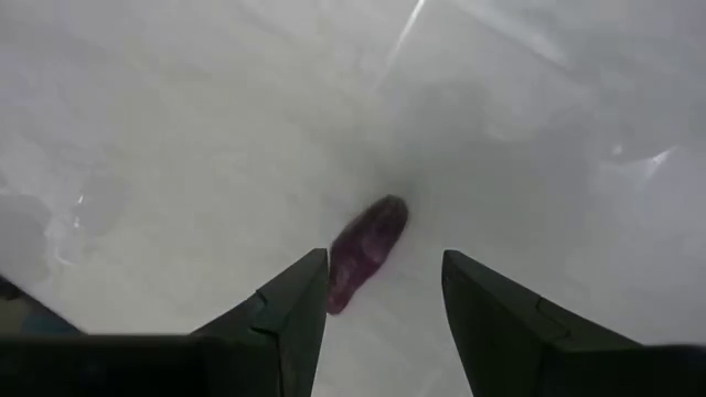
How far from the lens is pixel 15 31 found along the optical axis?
0.18 meters

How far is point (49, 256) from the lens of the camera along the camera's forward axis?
0.21m

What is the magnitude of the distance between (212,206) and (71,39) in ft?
0.34

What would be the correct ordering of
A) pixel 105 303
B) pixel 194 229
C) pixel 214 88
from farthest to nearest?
pixel 105 303, pixel 194 229, pixel 214 88

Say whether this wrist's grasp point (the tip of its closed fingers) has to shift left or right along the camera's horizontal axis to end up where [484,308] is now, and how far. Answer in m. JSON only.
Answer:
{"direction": "right", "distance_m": 0.018}

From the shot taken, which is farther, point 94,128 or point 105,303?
point 105,303

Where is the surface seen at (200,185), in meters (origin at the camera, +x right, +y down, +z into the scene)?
(-0.077, -0.008, 0.175)

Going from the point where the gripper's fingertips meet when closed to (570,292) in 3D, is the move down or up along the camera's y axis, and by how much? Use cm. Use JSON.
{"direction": "down", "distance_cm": 1.9}

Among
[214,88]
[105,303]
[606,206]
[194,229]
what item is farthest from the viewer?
[105,303]

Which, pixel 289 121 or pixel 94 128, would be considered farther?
pixel 94 128

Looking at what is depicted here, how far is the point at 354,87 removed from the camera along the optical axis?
14.7cm

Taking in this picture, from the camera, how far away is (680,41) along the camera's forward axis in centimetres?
11.9

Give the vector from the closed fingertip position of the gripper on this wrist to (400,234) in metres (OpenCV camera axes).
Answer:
(0.009, -0.004, 0.049)

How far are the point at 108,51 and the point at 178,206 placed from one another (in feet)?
0.26

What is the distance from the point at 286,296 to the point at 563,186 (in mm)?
117

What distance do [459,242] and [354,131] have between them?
64mm

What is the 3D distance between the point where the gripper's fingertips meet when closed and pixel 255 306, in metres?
0.05

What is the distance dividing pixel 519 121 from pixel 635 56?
0.138ft

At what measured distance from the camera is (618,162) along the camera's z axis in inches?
5.19

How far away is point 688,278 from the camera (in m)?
0.14

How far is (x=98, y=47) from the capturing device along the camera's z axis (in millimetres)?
169

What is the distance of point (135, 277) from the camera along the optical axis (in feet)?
0.65

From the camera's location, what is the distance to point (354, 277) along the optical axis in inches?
5.85

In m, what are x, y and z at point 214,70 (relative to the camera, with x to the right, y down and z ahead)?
(-0.064, -0.058, 0.159)

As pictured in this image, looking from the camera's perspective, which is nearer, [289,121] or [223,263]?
[289,121]

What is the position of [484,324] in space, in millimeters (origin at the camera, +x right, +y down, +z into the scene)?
(28, 28, 80)

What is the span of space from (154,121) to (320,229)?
9.6 cm
